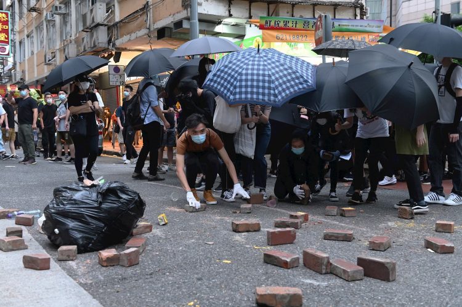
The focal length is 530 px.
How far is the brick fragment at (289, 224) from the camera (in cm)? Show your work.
Endpoints: (274, 222), (301, 224)
Physical size ≈ 26.3 cm
Apparent size = sqrt((301 - 274)^2 + (224 - 222)^2) = 27 px
Distance = focal length * physical size / apparent size = 530 * 26.3 / 27 = 516.3 cm
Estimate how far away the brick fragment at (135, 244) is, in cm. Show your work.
Endpoints: (125, 245), (145, 245)
Physical size ≈ 16.5 cm
Apparent size = 145 - 125 = 20 px
Distance = focal length * physical size / apparent size = 530 * 16.5 / 20 = 437.2 cm
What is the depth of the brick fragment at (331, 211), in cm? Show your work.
Endpoints: (324, 211), (338, 211)
Physical size ≈ 14.9 cm
Apparent size = 338 - 324 = 14 px
Distance = focal length * physical size / apparent size = 530 * 14.9 / 14 = 564.1 cm
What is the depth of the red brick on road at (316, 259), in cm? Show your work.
Endpoints: (302, 255), (330, 266)
Physical size ≈ 21.0 cm
Apparent size = sqrt((330 - 302)^2 + (266 - 255)^2) = 30 px
Distance = focal length * physical size / apparent size = 530 * 21.0 / 30 = 371.0 cm
